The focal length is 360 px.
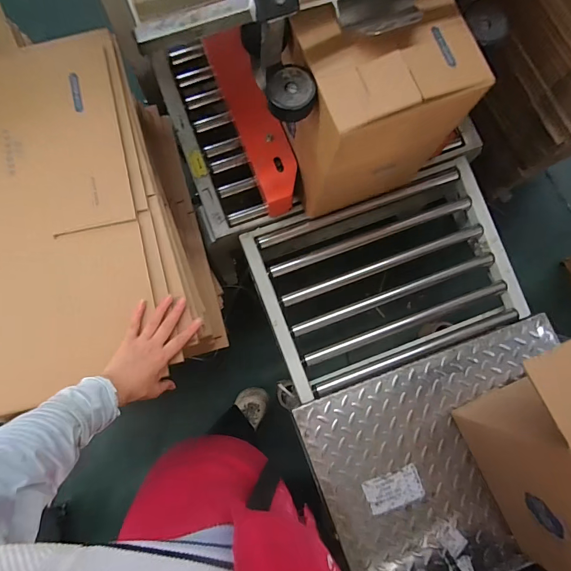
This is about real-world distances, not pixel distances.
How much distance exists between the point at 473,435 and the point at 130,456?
114.1cm

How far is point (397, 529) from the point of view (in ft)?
2.542

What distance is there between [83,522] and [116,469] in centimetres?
19.3

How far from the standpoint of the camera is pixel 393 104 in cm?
55.3

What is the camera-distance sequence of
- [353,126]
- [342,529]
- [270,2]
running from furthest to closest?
[342,529] > [353,126] > [270,2]

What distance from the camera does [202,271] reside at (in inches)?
32.07

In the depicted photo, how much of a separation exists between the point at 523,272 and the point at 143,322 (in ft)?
5.334

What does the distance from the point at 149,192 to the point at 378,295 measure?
0.565m

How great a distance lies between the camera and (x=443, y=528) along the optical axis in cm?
78.6

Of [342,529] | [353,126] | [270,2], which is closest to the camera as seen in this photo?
[270,2]

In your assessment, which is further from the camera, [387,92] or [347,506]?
[347,506]

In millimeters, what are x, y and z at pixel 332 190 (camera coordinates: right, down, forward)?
(93, -190, 744)

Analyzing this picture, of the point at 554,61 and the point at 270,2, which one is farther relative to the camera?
the point at 554,61

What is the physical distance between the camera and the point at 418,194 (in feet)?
3.151

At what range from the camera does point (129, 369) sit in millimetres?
497

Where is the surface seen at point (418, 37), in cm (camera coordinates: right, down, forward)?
(20.2, -37.9, 58.7)

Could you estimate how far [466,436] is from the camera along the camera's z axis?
802 mm

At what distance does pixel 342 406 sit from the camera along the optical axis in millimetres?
814

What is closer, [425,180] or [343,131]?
[343,131]

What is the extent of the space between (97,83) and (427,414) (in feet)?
3.106

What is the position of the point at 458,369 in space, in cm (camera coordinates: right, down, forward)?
(40.8, 20.1, 85.1)

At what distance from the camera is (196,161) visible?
0.892 metres

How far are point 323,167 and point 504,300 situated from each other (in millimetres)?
601
